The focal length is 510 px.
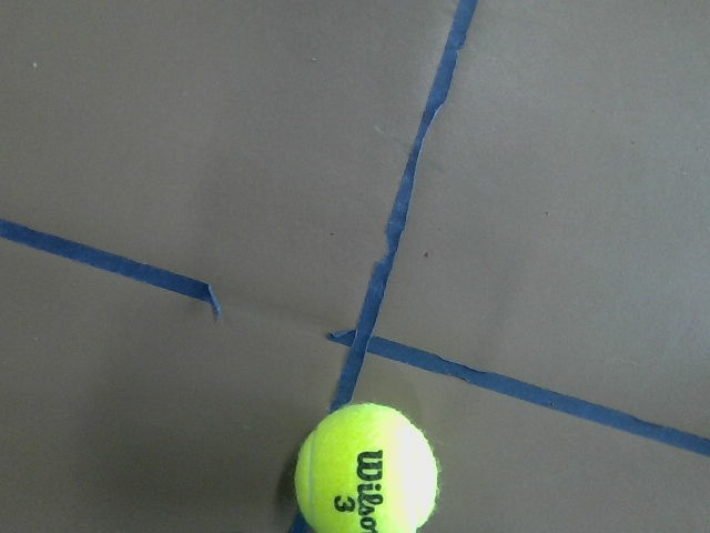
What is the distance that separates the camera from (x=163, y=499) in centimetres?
28.4

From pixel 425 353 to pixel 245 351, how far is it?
3.99 inches

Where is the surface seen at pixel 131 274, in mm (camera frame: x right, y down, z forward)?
(-126, 6, 288)

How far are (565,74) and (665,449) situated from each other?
22.4cm

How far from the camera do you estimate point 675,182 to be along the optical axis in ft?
0.98

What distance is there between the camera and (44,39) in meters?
0.29

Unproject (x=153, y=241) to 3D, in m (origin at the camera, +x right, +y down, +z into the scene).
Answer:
(-0.114, -0.013, 0.289)

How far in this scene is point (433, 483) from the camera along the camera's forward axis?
0.797ft

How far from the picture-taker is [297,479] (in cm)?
24.4

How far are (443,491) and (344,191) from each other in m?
0.18

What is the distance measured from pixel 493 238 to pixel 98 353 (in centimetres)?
23.2

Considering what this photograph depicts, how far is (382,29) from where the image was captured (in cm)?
29.8

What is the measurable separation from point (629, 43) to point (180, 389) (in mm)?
328

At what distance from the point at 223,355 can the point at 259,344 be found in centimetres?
2.1

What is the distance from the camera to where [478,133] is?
0.30 meters

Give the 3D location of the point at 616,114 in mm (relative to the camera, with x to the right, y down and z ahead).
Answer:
(152, -88, 300)

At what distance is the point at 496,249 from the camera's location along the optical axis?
0.968ft

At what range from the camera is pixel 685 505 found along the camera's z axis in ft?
0.96
